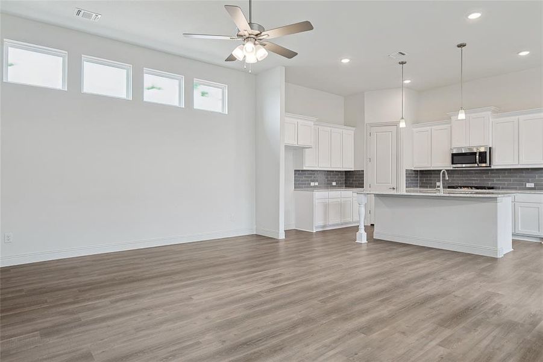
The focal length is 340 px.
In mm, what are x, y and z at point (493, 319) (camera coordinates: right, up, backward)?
(1824, -1137, -2756)

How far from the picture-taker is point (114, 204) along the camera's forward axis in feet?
17.3

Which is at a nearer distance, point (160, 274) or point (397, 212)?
point (160, 274)

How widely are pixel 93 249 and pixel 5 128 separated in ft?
6.61

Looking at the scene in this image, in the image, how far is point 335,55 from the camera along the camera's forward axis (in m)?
5.93

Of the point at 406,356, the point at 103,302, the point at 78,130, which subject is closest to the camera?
the point at 406,356

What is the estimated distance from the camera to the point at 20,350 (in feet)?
7.43

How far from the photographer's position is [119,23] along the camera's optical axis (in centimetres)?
471

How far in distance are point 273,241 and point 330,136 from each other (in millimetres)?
3219

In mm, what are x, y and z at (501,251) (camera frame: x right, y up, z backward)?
(3400, -1037, -4949)

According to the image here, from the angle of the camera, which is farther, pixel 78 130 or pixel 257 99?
pixel 257 99

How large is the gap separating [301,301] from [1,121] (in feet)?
14.5

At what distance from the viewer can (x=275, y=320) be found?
108 inches

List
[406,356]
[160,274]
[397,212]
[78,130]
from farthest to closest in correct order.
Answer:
1. [397,212]
2. [78,130]
3. [160,274]
4. [406,356]

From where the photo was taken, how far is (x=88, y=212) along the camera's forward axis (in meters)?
5.02

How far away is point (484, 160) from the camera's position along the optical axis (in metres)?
6.74

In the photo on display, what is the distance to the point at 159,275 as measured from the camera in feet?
13.2

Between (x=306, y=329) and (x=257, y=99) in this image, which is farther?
(x=257, y=99)

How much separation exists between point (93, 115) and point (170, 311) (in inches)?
138

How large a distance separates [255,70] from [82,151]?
360 cm

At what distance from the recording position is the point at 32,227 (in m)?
4.58

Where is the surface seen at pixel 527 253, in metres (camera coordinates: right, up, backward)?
(3.97, -1.12, -5.20)

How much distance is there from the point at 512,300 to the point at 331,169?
5.37 metres
